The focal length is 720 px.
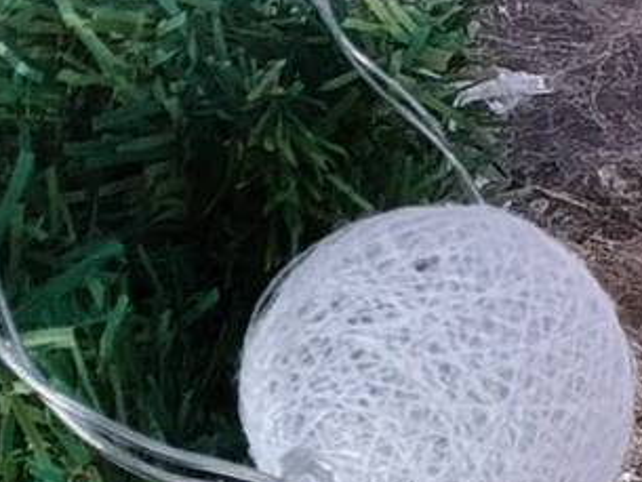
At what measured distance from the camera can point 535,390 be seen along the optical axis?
86mm

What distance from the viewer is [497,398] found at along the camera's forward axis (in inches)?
3.36

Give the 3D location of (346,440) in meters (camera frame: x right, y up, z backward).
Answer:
(0.003, -0.025, -0.088)

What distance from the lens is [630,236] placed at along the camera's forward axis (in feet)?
1.017

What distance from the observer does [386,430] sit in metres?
0.087

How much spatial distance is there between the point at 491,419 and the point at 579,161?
0.268 m

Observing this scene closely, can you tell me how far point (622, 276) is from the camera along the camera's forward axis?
307 mm

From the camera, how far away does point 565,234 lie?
1.050ft

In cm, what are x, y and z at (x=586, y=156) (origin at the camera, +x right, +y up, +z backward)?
(12.5, 4.0, -32.5)

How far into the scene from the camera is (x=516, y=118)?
0.340m

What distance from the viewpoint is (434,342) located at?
0.089 m

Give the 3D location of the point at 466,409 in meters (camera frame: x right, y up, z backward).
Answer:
(0.018, -0.021, -0.085)

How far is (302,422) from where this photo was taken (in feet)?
0.301
